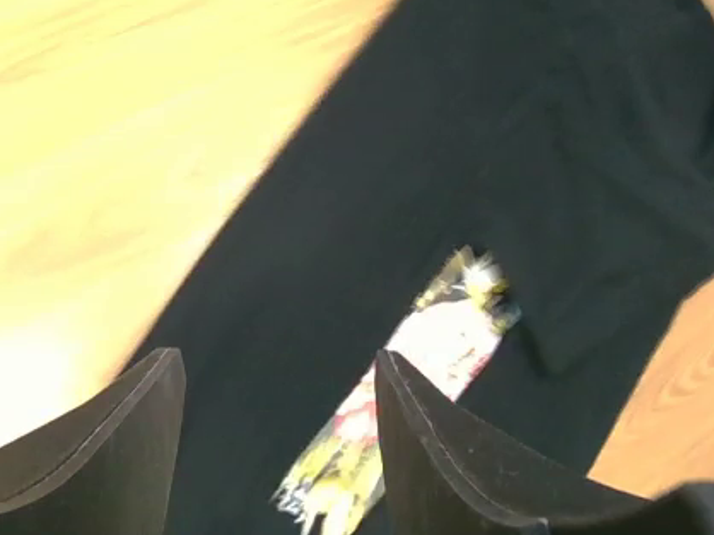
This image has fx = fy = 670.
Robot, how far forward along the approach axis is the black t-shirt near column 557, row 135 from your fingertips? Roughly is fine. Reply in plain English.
The black t-shirt near column 557, row 135 is 297 millimetres ahead.
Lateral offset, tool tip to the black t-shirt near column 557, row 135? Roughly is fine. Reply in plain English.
184 millimetres right, more or less.
